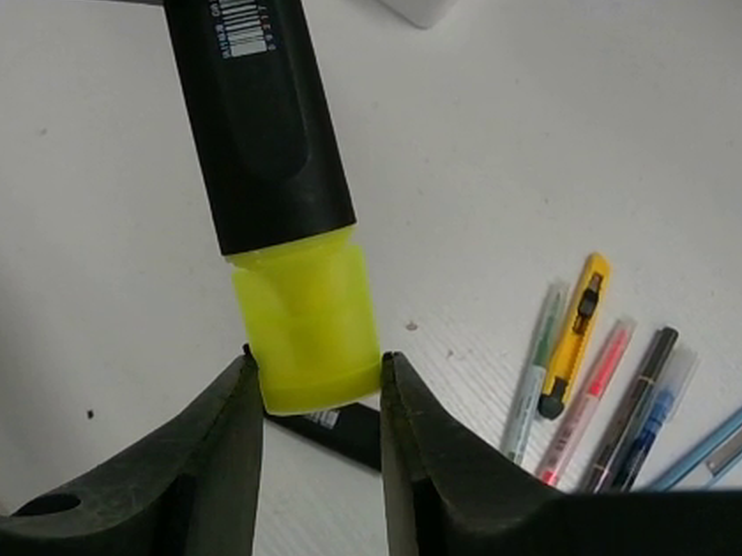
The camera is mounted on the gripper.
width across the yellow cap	2.5 centimeters
